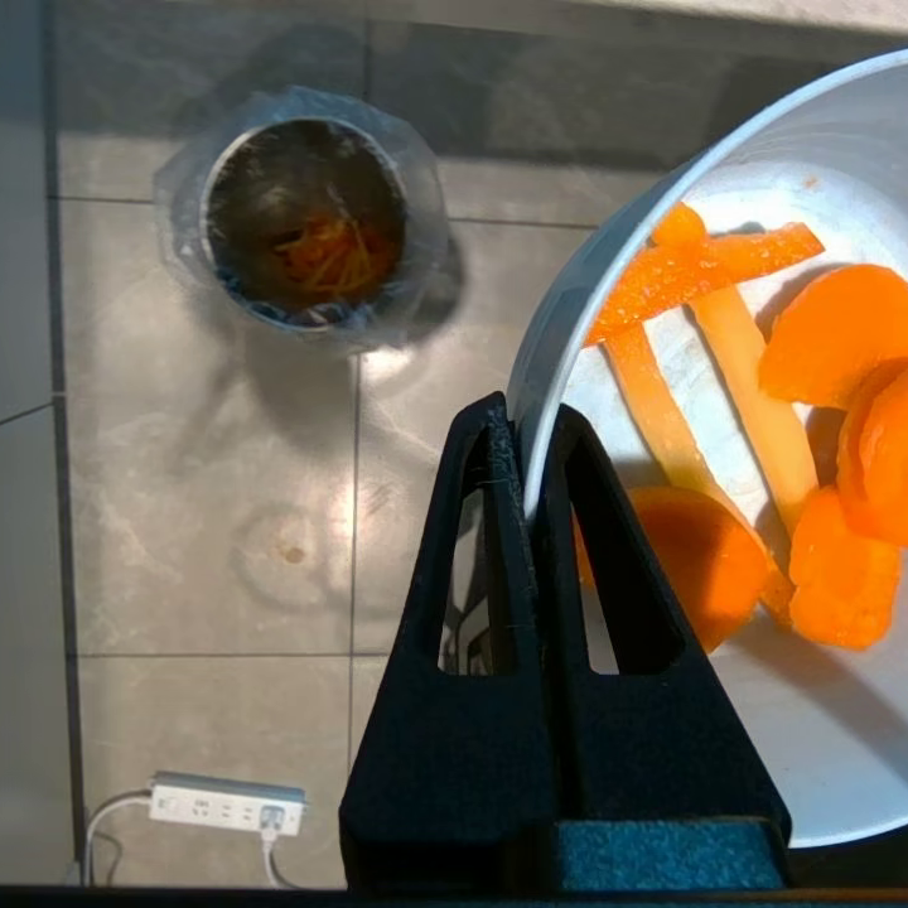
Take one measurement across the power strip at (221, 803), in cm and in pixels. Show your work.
Actual size ≈ 21.0 cm
Edges: (151, 795), (302, 813)
Size in the image = √((302 - 151)² + (813 - 795)²) = 152 px
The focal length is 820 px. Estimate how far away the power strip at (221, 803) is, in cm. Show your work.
Distance = focal length · actual size / size in the image = 820 · 21.0 / 152 = 113.3 cm
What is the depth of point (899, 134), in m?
0.126
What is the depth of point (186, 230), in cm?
74.9
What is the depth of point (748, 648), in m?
0.165
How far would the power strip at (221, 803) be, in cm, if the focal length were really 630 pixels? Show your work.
Distance = focal length · actual size / size in the image = 630 · 21.0 / 152 = 87.0 cm
